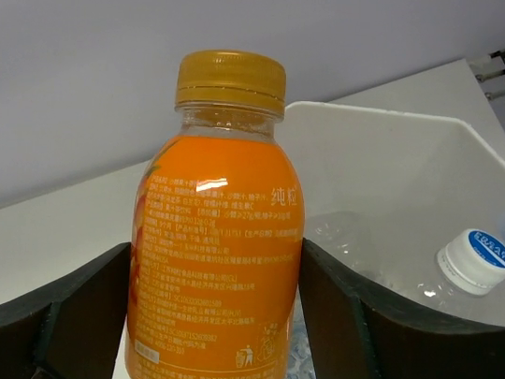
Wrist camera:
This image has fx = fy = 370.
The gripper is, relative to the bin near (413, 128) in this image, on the left.
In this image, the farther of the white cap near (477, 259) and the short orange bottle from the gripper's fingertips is the white cap.
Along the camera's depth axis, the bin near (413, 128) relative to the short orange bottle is farther.
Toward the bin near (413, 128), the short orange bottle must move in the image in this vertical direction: up.
